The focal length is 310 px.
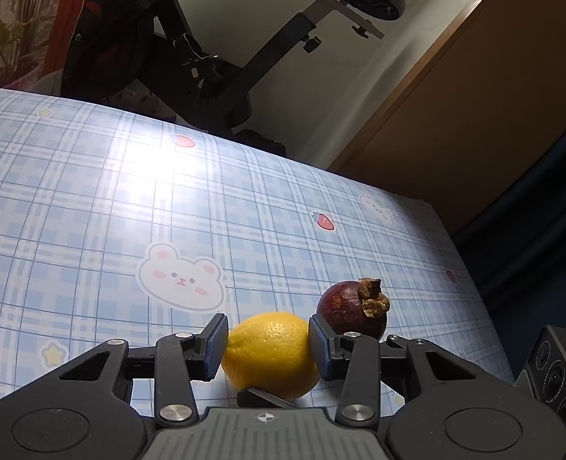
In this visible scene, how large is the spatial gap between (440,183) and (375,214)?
9.89 inches

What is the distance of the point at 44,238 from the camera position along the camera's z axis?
168mm

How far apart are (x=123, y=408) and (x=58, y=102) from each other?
0.344 metres

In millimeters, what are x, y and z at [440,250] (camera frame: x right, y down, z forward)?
(277, 32, 492)

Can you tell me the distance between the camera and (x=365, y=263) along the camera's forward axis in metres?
0.342

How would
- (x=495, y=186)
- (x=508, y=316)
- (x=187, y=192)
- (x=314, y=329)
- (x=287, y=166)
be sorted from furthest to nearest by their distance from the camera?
(x=495, y=186)
(x=508, y=316)
(x=287, y=166)
(x=187, y=192)
(x=314, y=329)

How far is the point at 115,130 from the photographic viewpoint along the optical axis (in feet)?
0.886

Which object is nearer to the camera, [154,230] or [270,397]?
[270,397]

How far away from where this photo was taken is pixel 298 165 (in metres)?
0.412

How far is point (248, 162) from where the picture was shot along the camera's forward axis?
1.143 feet

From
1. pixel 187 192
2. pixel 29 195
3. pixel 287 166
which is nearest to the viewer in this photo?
pixel 29 195

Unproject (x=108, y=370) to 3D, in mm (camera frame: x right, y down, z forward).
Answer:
(-48, 38, 68)

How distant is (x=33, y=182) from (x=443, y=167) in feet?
2.096

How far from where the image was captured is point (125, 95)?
91.2cm

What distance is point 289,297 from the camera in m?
0.255

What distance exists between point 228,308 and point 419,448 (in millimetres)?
186

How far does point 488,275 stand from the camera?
0.570m

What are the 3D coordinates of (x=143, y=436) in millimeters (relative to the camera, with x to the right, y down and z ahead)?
(-28, 41, 47)

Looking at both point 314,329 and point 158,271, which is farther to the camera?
point 158,271

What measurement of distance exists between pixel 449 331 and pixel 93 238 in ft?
1.362

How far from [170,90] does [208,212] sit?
2.575 ft

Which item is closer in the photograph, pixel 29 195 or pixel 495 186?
pixel 29 195

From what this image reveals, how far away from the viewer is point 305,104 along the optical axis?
3.799 ft
